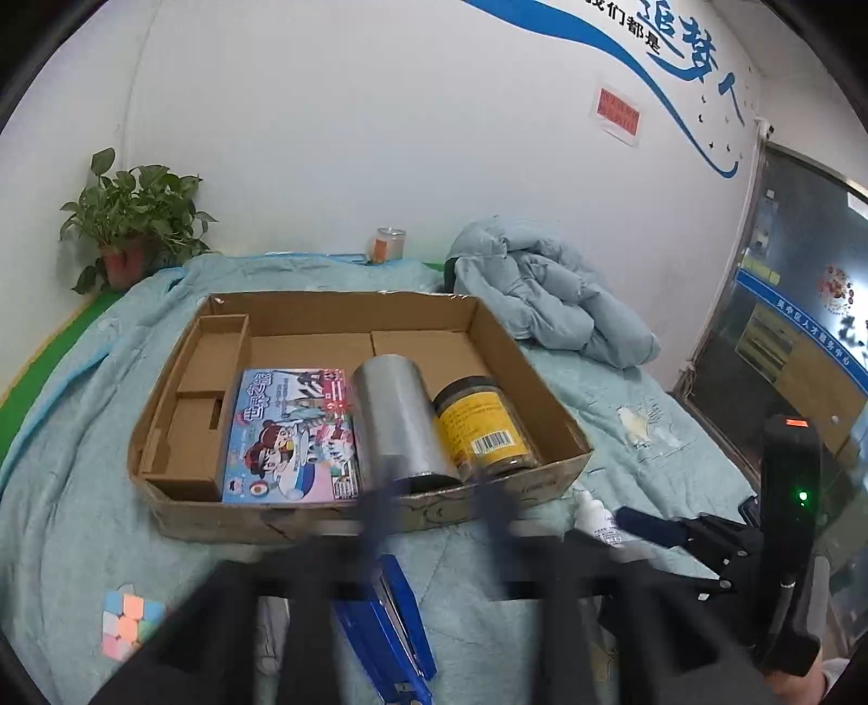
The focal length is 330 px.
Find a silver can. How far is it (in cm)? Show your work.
Pixel: (399, 417)
Opposite edges: (355, 432), (434, 417)
Size in pixels = √((434 - 355)² + (432 - 417)²) = 80 px
Actual size ≈ 7.8 cm
Distance from the camera = focal length · actual size / size in pixels = 330 · 7.8 / 80 = 32.2 cm
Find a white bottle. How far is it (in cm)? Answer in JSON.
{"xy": [594, 514], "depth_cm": 31.0}
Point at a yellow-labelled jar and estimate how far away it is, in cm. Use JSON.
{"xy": [485, 426], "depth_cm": 31.2}
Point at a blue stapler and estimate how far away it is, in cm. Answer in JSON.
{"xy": [391, 623], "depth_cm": 18.9}
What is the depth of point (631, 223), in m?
1.185
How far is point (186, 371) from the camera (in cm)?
33.1
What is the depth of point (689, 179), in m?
1.107
